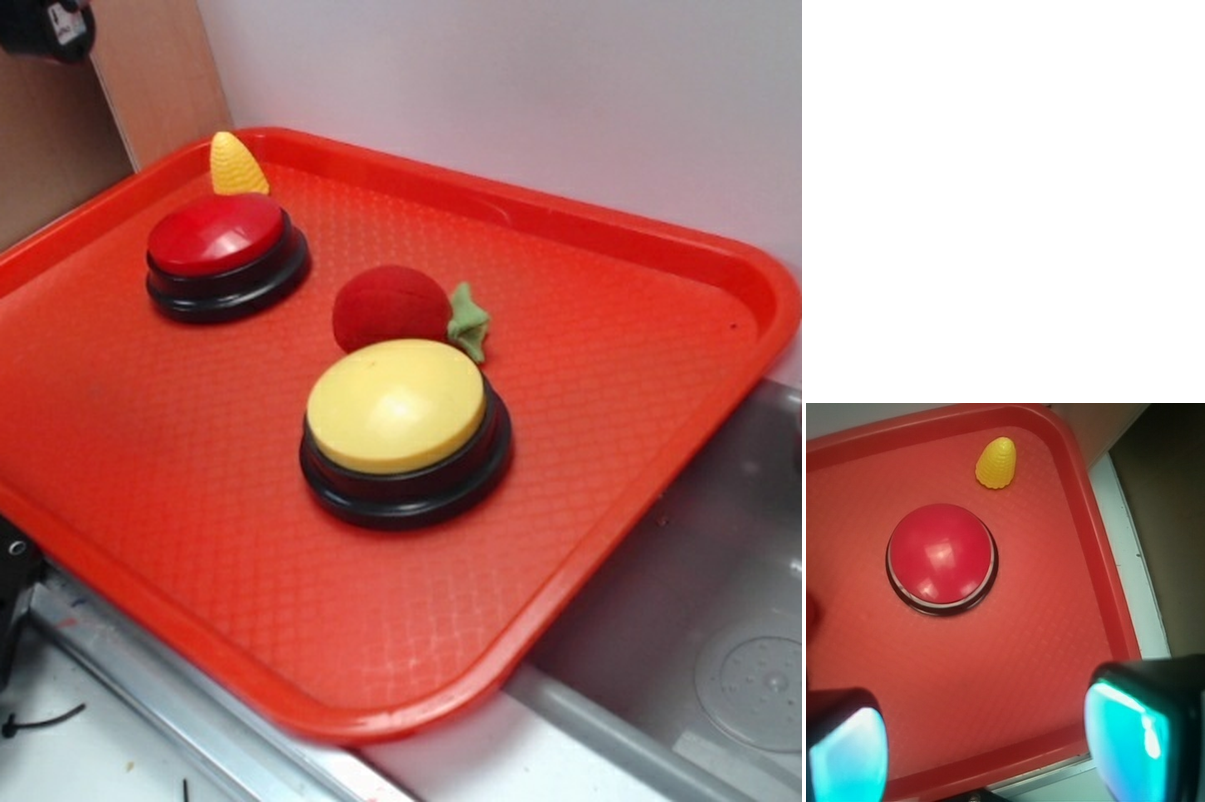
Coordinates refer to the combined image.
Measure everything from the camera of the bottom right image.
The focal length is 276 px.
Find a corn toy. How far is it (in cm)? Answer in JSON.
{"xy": [996, 462], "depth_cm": 19.8}
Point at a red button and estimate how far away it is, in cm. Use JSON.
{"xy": [941, 558], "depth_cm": 18.1}
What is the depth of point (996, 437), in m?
0.230
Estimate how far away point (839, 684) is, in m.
0.209
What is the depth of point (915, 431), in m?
0.215
